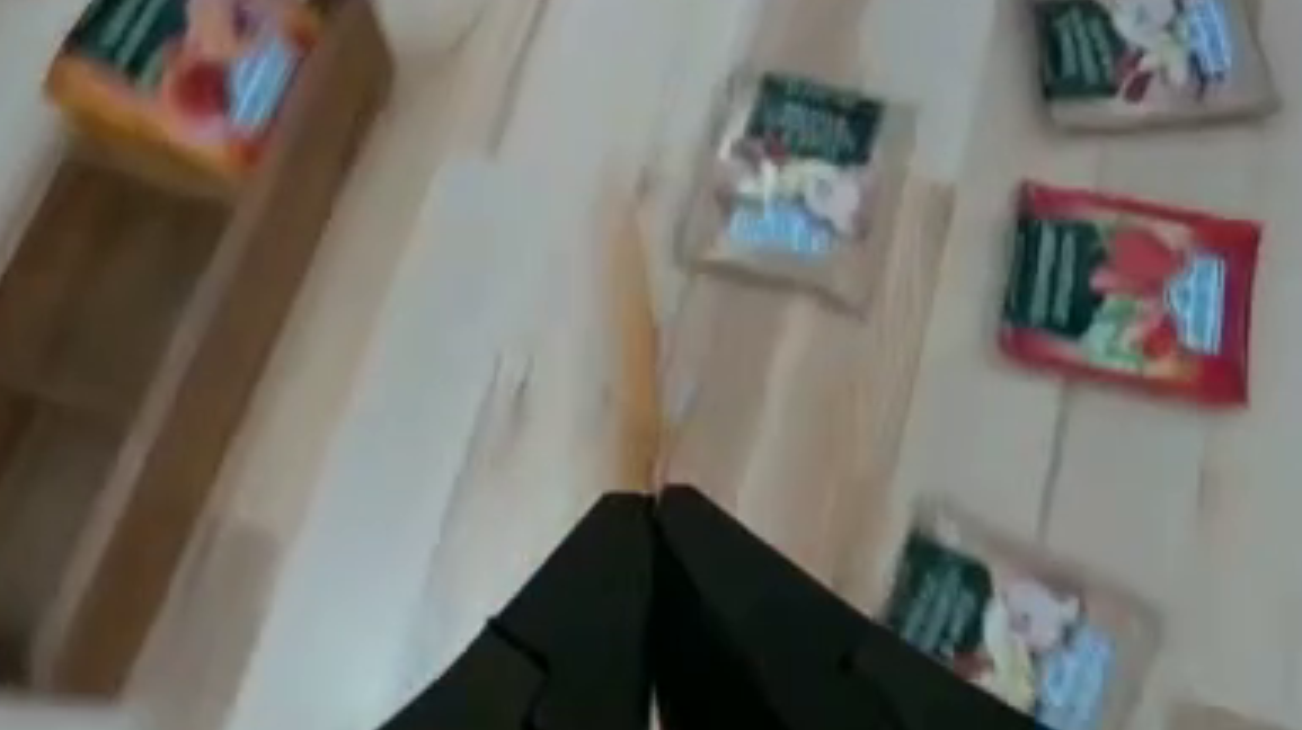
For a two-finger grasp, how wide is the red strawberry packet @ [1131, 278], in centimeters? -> 7.3 centimeters
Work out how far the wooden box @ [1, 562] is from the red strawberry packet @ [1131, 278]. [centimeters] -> 37.1 centimeters
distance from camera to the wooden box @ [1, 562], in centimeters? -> 34.8 centimeters
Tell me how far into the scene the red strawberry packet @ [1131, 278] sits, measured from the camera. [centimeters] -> 34.7 centimeters
